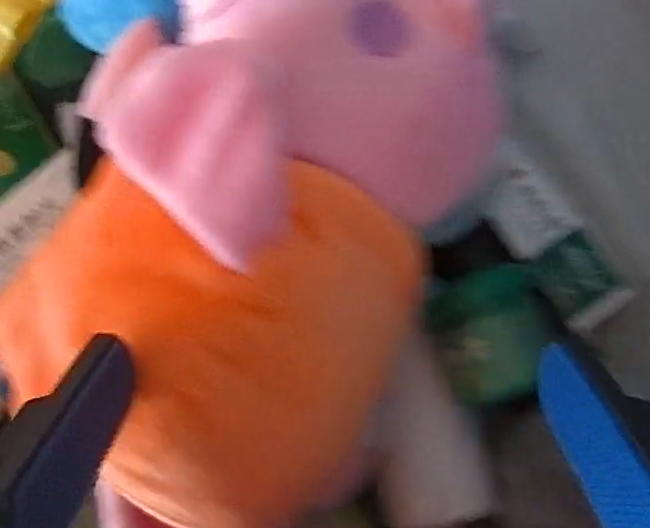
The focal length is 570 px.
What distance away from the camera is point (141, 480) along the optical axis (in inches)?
4.97

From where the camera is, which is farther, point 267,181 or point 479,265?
point 479,265

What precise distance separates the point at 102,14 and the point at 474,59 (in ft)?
0.422

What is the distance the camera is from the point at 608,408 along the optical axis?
84mm

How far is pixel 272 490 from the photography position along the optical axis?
0.137 metres

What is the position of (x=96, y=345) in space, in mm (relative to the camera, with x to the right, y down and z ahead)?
(-47, 18, 110)

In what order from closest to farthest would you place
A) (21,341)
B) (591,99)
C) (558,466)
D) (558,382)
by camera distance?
(558,382), (21,341), (558,466), (591,99)

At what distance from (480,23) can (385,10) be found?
2.9 centimetres

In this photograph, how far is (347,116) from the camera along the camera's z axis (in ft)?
0.439

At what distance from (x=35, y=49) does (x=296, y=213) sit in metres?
0.187

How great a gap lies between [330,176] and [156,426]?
0.072 meters

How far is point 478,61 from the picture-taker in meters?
0.148

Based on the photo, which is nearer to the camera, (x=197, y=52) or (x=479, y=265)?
(x=197, y=52)

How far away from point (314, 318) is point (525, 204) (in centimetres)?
14.4

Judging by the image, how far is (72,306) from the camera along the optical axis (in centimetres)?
12.7

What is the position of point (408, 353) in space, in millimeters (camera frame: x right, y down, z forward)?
(31, 34, 208)

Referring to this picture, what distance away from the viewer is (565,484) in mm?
165

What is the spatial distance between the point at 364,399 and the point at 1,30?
225mm

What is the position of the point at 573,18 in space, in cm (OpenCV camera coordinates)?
(14.2, -13.5, 27.6)

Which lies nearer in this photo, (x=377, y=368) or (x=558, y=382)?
(x=558, y=382)

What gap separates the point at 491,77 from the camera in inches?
6.09

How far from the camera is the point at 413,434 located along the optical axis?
0.651 feet

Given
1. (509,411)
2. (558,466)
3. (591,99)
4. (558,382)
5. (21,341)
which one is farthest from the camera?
(591,99)
